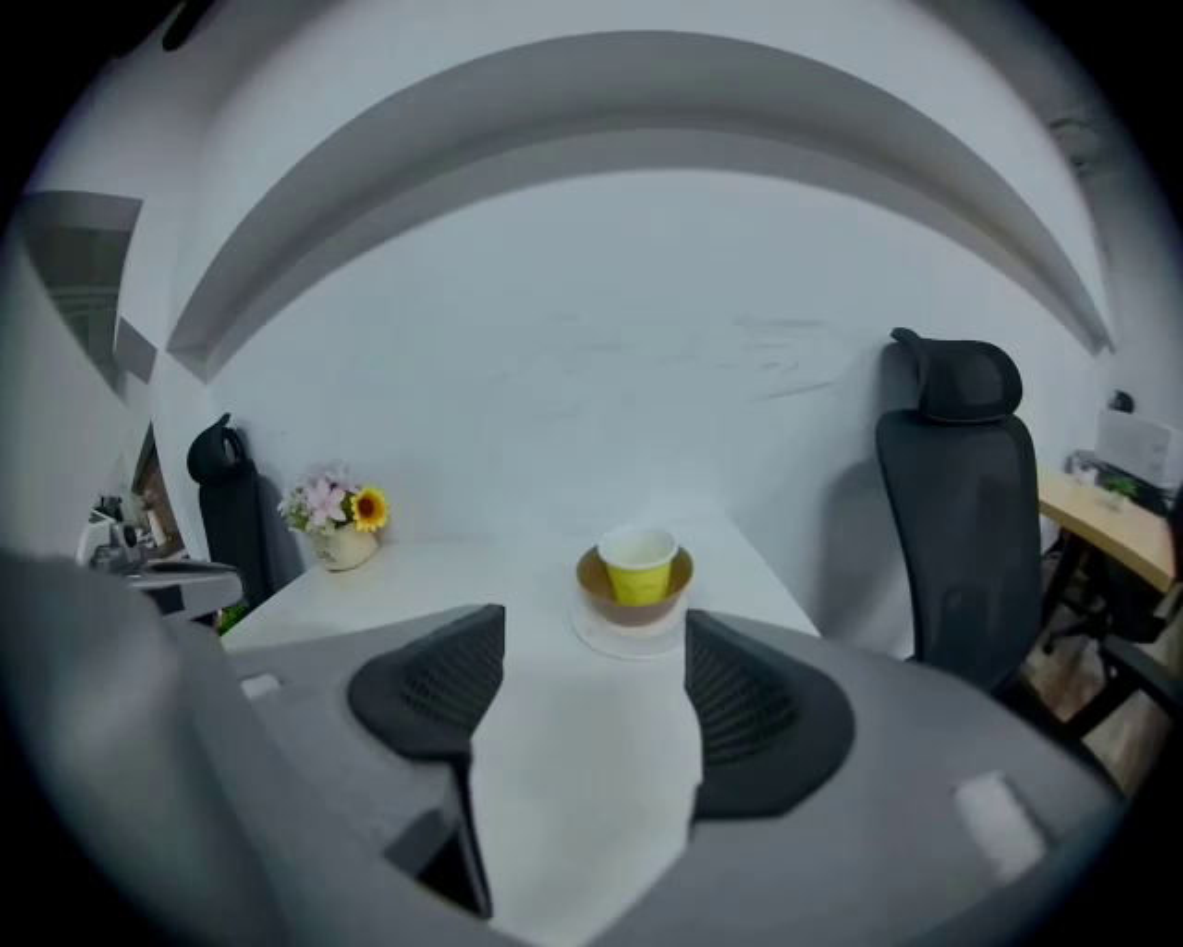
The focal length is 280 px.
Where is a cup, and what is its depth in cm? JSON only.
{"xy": [638, 553], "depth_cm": 28.5}
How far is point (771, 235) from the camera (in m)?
0.299
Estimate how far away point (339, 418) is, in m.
0.436
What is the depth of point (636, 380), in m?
0.382
